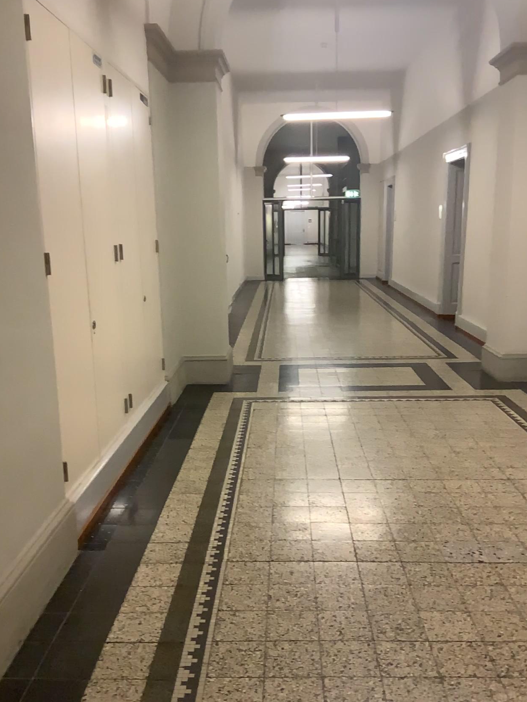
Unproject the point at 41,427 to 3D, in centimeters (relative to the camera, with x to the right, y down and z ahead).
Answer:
(-94, 32, 286)

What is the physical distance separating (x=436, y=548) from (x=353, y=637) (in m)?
0.83

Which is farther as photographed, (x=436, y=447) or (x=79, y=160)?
(x=436, y=447)

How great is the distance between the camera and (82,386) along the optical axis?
3576 mm

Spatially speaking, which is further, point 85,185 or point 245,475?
point 245,475

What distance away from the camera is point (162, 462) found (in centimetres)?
446

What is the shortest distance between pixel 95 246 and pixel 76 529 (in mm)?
1538

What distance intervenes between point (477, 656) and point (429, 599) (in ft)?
1.26

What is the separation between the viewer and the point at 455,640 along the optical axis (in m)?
2.48

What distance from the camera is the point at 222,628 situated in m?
2.60

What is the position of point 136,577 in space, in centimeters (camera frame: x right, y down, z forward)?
(-56, 100, 298)

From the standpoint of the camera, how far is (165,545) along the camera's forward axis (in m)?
3.28

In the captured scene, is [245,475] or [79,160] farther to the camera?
[245,475]

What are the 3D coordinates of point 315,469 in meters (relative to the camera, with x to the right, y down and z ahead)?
(0.33, 0.75, 4.26)

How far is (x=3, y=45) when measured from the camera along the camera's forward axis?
8.22 feet

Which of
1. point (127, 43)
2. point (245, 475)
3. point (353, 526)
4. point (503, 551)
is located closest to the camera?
point (503, 551)

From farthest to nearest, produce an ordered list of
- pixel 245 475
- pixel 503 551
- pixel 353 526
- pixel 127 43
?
pixel 127 43 → pixel 245 475 → pixel 353 526 → pixel 503 551

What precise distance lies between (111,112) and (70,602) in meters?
2.90

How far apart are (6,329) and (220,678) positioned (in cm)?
146

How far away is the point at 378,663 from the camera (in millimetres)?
2374

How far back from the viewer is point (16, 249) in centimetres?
258

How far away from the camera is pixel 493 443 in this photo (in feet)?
15.2

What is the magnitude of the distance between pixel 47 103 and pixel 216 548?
222 cm
